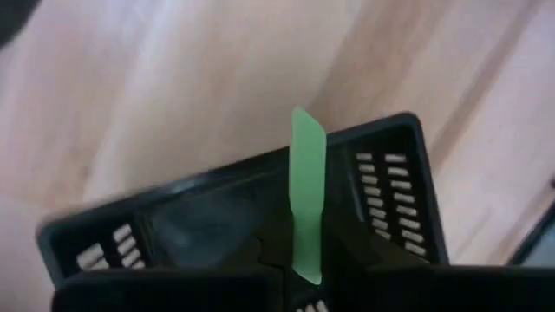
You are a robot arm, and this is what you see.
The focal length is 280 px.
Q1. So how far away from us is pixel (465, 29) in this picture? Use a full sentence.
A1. Relative to the camera, pixel (465, 29) sits at a depth of 17.1 cm.

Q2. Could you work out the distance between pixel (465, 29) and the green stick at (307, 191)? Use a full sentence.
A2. Pixel (465, 29) and the green stick at (307, 191) sit about 16.2 cm from each other.

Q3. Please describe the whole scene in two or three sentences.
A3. A long, thin green object is in front of the camera, with the dark gripper at the bottom edge. Behind it, a black tray with rows of slots at its ends lies on a light wooden surface.

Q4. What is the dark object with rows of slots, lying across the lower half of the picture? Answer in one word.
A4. Tray

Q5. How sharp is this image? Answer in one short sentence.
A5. The image is rather blurry, with soft edges and little fine detail.

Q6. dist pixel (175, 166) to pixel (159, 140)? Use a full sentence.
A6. The actual distance between pixel (175, 166) and pixel (159, 140) is close to 1.7 cm.

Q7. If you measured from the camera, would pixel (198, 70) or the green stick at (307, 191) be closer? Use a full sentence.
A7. Weighing pixel (198, 70) against the green stick at (307, 191) for camera distance, the nearer is the green stick at (307, 191).

